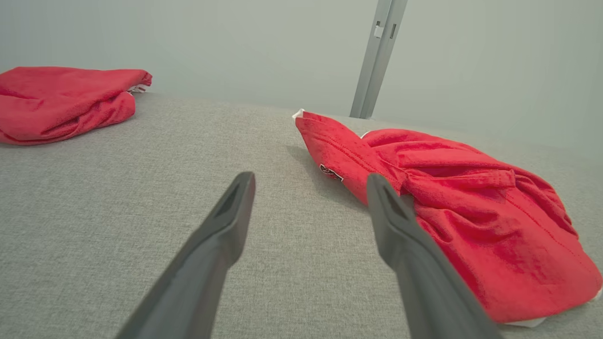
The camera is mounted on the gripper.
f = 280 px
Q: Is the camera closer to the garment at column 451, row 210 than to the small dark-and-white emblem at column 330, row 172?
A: yes
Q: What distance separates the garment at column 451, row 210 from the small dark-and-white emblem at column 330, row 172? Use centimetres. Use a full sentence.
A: The small dark-and-white emblem at column 330, row 172 lies at a distance from the garment at column 451, row 210 of about 11.2 cm.
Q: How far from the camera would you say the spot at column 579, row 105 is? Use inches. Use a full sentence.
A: From where the picture was taken, the spot at column 579, row 105 is about 32.9 in away.
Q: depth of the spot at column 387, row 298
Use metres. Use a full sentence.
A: Measured from the camera, the spot at column 387, row 298 is 0.204 m away.
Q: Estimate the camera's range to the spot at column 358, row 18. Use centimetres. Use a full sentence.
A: Along the camera's viewing axis, the spot at column 358, row 18 is 67.7 cm out.
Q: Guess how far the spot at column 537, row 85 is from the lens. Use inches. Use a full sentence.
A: In camera coordinates, the spot at column 537, row 85 has a depth of 31.3 in.
